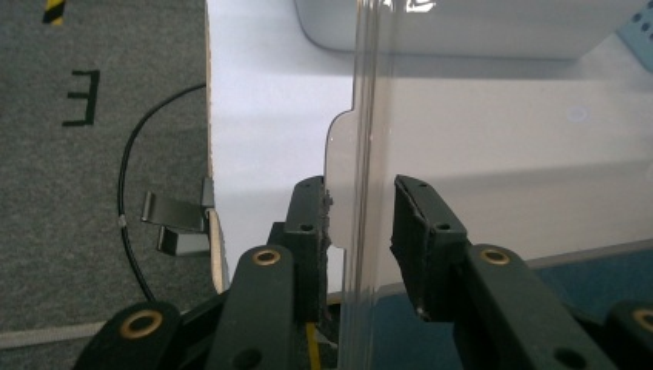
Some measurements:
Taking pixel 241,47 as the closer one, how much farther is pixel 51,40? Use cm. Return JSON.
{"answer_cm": 73.0}

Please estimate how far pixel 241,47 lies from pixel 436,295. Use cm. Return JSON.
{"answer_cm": 23.2}

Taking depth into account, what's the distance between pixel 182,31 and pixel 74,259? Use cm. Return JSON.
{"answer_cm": 77.0}

